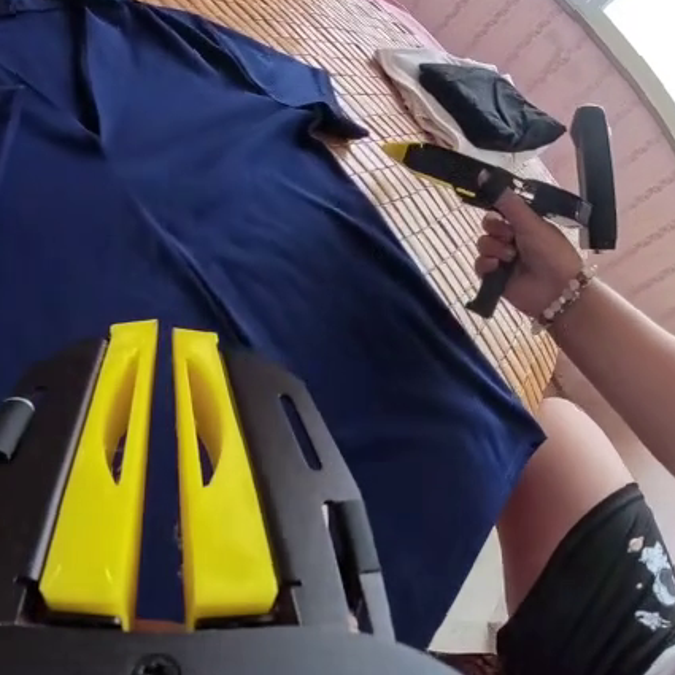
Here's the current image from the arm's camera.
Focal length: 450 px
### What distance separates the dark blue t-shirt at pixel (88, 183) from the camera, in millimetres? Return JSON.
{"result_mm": 222}

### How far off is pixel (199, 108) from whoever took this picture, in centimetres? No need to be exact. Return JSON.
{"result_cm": 31}

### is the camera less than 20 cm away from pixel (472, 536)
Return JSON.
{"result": false}

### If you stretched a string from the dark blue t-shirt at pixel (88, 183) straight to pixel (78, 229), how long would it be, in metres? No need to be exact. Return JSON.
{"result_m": 0.04}

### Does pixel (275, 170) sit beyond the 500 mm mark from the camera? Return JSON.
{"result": false}

